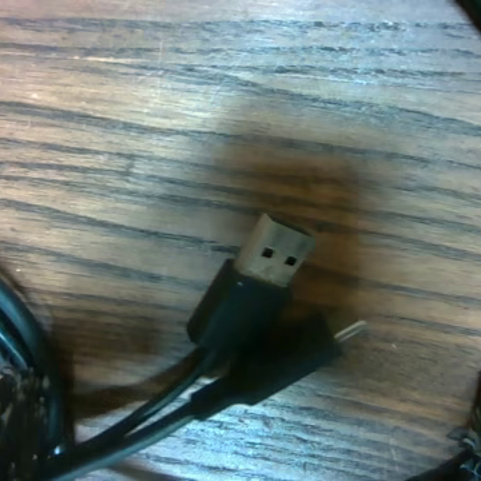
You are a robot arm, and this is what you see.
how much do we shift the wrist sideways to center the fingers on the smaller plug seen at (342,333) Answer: It comes to 0.7 in right.
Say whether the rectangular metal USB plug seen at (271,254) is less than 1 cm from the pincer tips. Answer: no
